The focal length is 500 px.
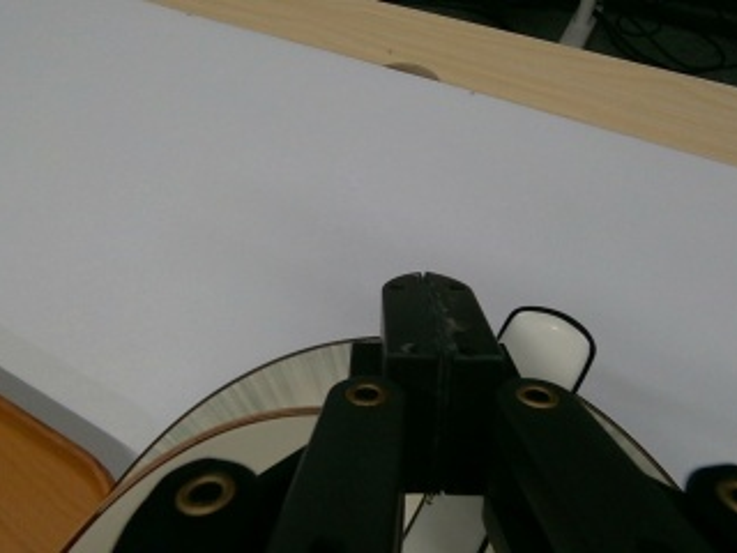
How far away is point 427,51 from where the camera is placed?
0.331m

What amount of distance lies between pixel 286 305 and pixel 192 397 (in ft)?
0.165

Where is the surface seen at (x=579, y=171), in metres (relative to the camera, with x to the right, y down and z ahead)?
(0.102, -0.051, 0.240)

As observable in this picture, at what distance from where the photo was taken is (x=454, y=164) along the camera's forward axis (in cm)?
24.6

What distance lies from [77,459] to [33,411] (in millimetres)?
33

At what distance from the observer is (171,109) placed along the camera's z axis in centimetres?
27.9

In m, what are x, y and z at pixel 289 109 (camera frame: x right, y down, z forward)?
(-0.043, -0.092, 0.274)

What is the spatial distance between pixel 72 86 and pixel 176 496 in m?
0.316

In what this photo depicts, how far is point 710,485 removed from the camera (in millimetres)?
57

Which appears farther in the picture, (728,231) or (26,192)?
(26,192)

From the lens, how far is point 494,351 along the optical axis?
0.273ft

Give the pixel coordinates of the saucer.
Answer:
[270,390]

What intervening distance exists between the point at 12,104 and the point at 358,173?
0.696 feet

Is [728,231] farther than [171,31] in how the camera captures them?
No

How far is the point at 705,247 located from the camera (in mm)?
214

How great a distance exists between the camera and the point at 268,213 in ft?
0.769

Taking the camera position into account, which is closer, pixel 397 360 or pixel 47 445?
pixel 397 360

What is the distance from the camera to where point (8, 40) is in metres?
0.327
